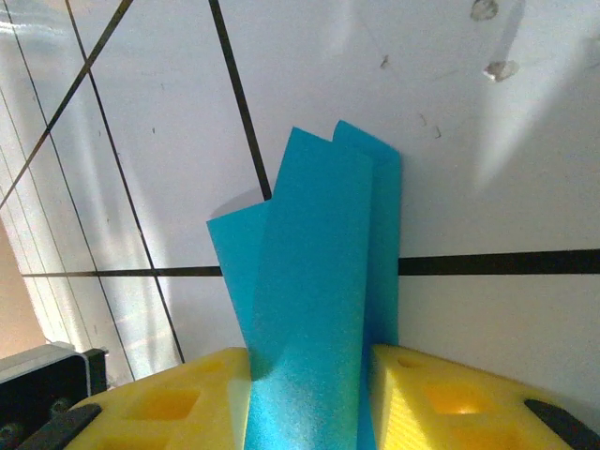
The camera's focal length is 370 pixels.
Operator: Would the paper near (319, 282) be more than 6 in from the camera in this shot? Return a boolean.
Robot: False
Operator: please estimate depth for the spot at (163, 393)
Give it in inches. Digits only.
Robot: 2.8
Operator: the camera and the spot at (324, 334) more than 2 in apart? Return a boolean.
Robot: True
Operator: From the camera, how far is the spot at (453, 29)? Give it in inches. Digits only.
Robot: 2.4
